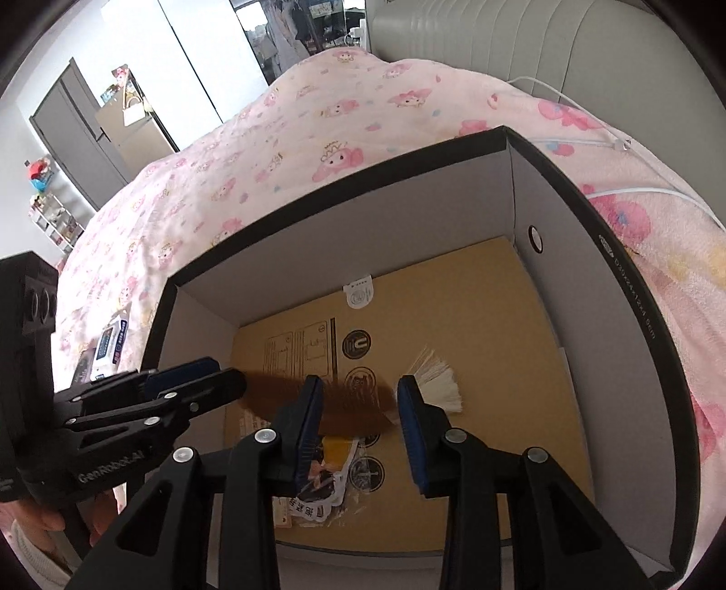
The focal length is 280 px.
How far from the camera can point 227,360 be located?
26.7 cm

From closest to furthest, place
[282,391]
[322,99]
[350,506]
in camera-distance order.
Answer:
[350,506], [282,391], [322,99]

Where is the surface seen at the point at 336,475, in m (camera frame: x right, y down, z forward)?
(-0.016, 0.114, 0.168)

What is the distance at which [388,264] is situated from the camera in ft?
0.75

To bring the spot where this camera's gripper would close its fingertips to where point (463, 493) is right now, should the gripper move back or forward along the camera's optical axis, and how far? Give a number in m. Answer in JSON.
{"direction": "back", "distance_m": 0.075}

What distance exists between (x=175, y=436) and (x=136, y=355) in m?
0.43

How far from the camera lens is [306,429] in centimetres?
8.2

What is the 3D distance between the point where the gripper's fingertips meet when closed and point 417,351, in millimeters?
74

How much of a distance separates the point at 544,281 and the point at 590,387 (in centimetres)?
8.2

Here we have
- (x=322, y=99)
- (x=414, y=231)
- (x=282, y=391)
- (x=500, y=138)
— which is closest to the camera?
(x=500, y=138)

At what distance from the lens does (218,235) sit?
1.540 ft

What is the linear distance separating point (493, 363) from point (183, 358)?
0.25 m

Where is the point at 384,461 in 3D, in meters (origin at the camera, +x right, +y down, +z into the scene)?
(0.017, 0.098, 0.162)

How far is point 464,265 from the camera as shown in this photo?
206 mm

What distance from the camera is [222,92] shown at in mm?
1244

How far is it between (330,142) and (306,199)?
0.997 ft

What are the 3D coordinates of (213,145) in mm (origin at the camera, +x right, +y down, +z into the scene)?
(-549, -625, 822)

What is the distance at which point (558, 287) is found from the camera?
0.15m

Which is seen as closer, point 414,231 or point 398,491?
point 398,491

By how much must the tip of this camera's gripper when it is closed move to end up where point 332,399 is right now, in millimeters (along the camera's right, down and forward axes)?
(-21, 30, 71)

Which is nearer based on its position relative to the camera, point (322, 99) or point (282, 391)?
point (282, 391)

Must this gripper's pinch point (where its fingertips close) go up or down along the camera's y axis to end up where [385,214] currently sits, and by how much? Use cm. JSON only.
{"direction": "up", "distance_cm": 10.2}

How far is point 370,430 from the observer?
0.18m

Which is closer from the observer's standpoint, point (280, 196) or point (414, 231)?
point (414, 231)

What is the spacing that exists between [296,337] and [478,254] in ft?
0.56

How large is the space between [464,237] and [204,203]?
2.049 feet

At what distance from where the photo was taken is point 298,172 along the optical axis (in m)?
0.41
